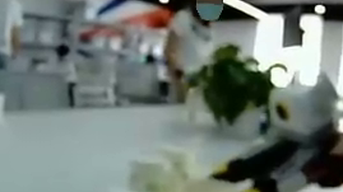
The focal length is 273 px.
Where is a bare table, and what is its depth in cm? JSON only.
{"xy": [0, 171], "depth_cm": 42.7}
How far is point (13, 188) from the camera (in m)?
0.382
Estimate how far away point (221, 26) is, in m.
6.582
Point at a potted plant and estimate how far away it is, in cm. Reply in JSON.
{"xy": [236, 83], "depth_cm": 83.4}
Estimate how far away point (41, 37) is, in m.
4.518
